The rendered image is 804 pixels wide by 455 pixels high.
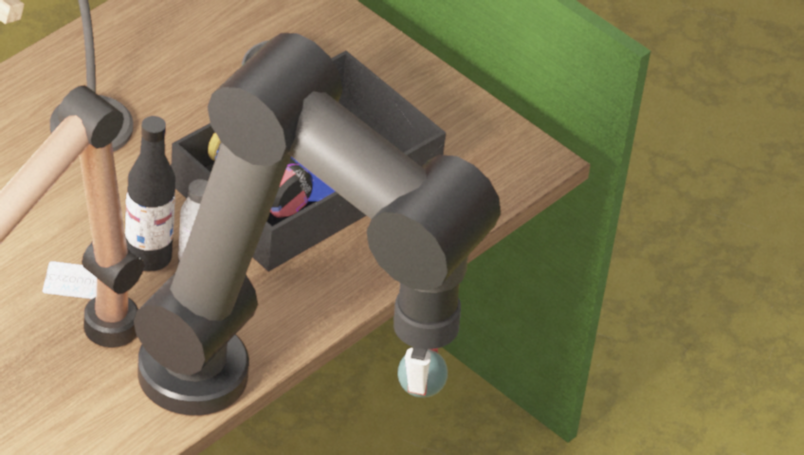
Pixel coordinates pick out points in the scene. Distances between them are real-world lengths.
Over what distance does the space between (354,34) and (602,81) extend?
374mm

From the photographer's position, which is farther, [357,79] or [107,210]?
[357,79]

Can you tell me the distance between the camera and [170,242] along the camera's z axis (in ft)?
12.816

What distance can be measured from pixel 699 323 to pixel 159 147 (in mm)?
1279

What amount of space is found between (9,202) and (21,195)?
0.016m

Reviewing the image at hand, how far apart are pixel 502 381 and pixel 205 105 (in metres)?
0.755

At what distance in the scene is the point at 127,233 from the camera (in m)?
3.896

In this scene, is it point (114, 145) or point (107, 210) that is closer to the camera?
point (107, 210)

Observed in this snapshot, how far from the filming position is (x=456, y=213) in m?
3.329

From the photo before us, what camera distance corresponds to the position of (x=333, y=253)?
3.971 m

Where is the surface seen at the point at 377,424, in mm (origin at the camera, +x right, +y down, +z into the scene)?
(-36, 293, 4586)

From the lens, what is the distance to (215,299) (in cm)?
363.3

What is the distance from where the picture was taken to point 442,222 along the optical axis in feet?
10.877

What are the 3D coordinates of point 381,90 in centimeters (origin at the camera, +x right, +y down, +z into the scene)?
(-2.7, -18.2, 410.3)

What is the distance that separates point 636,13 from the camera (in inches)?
208.34

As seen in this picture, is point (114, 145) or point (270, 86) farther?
point (114, 145)

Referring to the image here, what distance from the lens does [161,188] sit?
3.823 m

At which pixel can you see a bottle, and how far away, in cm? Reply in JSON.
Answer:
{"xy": [151, 199], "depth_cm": 382.8}
